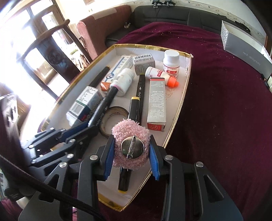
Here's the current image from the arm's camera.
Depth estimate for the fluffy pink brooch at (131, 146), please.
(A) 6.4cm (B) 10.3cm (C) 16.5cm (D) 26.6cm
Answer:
(B) 10.3cm
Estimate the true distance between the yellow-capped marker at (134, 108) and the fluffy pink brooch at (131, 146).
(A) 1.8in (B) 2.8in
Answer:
(B) 2.8in
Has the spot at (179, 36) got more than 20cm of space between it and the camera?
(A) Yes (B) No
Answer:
(A) Yes
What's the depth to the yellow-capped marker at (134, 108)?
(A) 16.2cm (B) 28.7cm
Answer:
(A) 16.2cm
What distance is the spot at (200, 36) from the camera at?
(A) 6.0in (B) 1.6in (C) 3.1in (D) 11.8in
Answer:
(D) 11.8in
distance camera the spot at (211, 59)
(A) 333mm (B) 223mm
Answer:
(B) 223mm
